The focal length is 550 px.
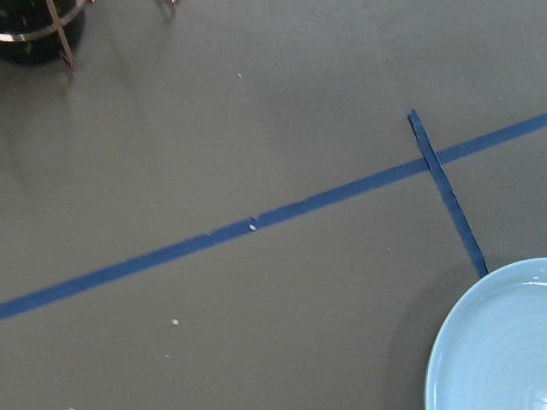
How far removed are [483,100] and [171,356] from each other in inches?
11.50

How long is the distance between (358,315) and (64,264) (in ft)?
0.629

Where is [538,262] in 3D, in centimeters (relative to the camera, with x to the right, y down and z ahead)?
(17.3, 3.8, 37.3)

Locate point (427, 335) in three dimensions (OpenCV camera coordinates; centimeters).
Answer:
(10.1, 8.6, 36.7)

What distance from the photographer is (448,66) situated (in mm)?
425

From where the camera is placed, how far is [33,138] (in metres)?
0.351

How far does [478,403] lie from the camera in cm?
35.6

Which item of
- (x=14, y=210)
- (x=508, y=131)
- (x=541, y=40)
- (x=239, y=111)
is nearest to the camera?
(x=14, y=210)

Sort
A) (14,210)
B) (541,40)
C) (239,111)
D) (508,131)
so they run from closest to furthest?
(14,210) < (239,111) < (508,131) < (541,40)

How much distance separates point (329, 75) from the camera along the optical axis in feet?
1.325

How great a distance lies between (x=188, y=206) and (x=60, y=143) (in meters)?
0.094

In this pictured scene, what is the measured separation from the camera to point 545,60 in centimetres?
44.3

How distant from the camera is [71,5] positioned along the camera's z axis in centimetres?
35.0

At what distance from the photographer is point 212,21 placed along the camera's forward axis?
398 mm

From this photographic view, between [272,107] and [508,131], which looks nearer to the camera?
[272,107]

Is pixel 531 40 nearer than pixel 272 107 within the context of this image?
No

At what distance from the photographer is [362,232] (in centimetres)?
37.7

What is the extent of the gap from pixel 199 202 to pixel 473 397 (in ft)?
0.708

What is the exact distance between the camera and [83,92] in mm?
366

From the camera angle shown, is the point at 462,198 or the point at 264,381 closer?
the point at 264,381

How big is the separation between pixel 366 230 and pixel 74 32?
0.793 ft

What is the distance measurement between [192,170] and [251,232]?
5.8cm

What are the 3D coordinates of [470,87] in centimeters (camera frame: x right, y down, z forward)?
(14.7, -8.8, 42.4)
